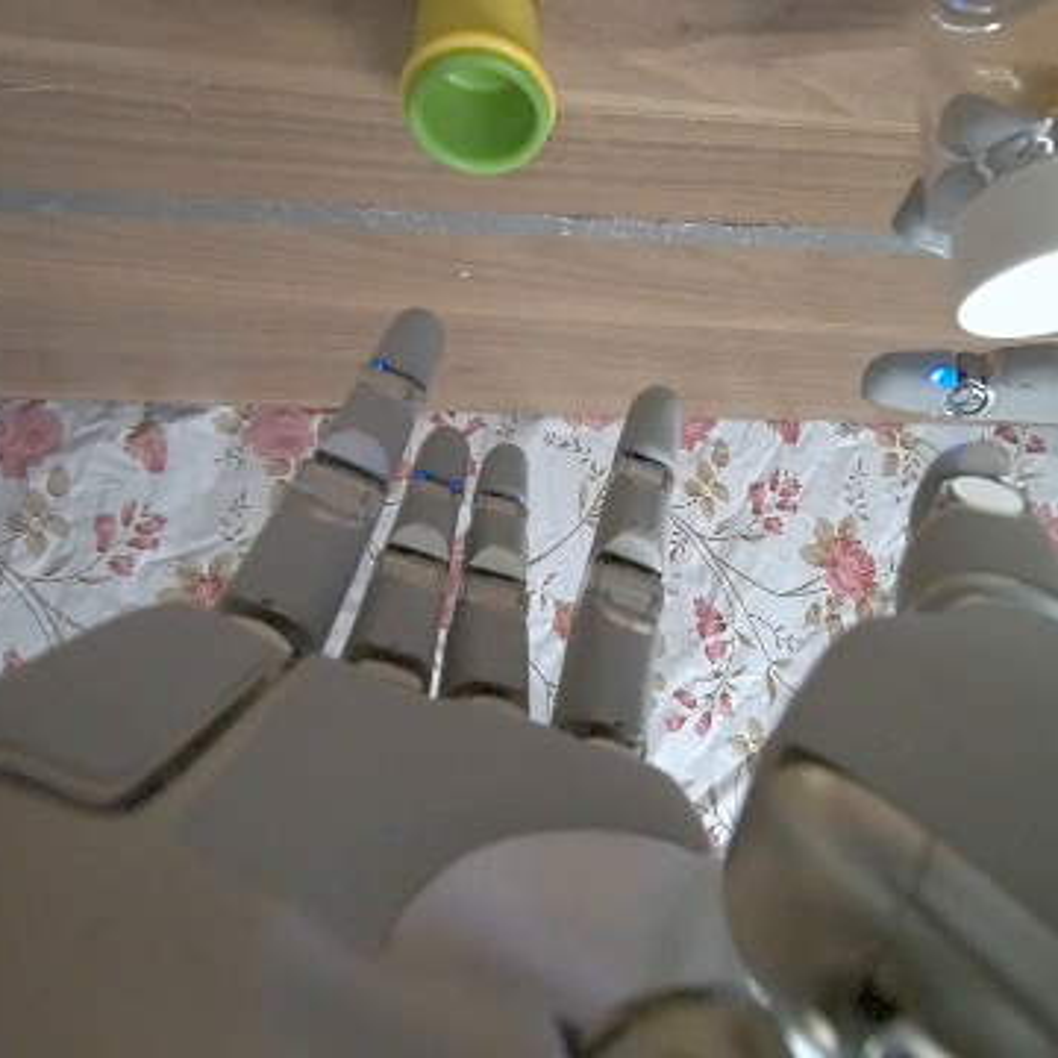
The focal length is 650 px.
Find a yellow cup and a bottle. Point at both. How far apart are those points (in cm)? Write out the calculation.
Yellow cup: at (474, 83), depth ≈ 23.0 cm
Bottle: at (1056, 104), depth ≈ 12.4 cm
Offset across the image ≈ 14.4 cm
Depth offset = 23.0 - 12.4 = 10.6 cm
Straight-line distance = sqrt(offset across the image^2 + depth offset^2) = sqrt(14.4^2 + 10.6^2) = 17.9 cm
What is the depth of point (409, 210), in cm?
33.0
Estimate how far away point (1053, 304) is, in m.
0.139
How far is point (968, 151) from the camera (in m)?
0.137
